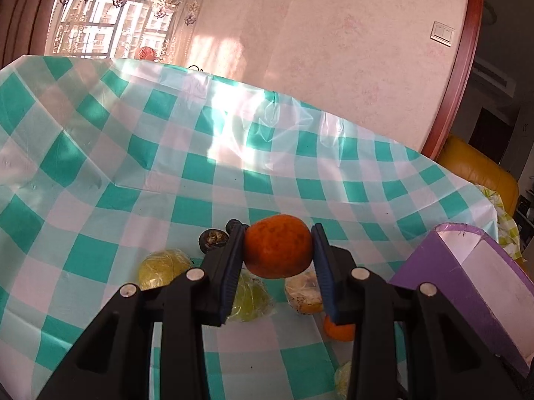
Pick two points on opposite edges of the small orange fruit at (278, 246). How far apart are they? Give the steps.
Physical size ~ 3.2 cm
Edge pixels: (278, 214), (278, 278)
Size in pixels = 278 - 214 = 64 px
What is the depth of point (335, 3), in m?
0.788
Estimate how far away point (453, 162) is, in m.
1.143
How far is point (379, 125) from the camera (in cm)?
81.6
